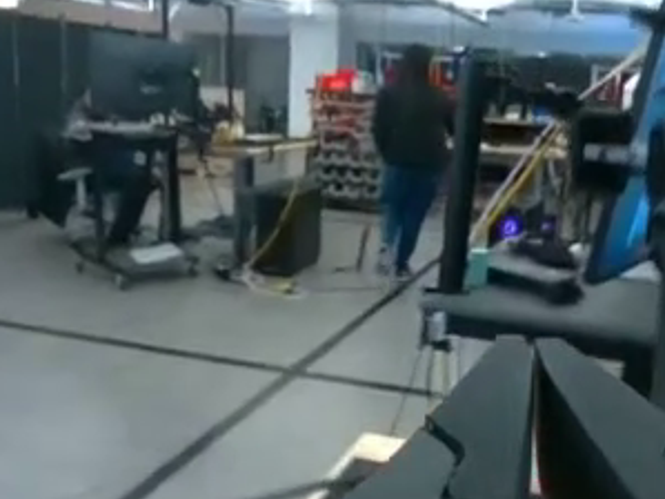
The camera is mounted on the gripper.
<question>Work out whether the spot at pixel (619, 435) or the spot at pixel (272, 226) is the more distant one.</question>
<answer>the spot at pixel (272, 226)</answer>
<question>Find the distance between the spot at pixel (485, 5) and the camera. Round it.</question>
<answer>about 4.3 m</answer>
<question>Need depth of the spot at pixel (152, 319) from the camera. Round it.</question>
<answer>about 3.4 m</answer>
